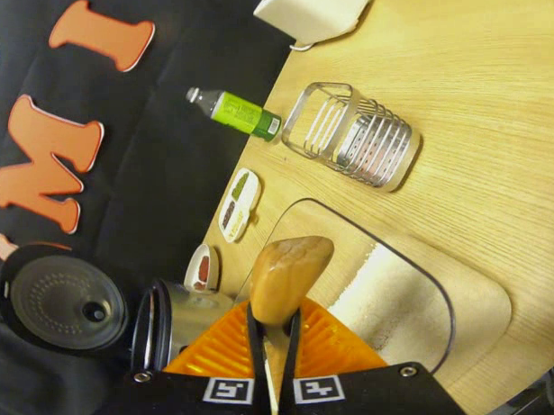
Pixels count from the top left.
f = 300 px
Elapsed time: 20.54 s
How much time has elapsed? The elapsed time is 20.54 s.
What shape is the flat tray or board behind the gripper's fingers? A rectangle with rounded corners
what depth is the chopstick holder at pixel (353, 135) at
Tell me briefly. The camera is 0.225 m from the chopstick holder at pixel (353, 135).
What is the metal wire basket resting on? The metal wire basket is resting on a light wooden table.
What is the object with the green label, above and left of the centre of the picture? It is a plastic bottle.
